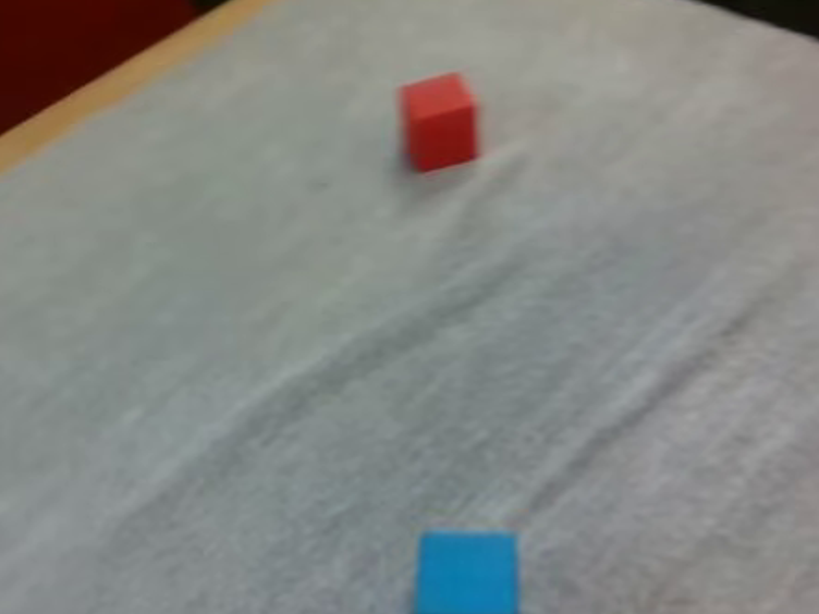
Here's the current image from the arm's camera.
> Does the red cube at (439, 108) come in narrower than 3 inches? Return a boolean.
True
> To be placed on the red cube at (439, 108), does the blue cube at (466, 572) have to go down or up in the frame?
Up
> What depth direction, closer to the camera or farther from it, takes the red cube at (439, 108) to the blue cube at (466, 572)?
Closer
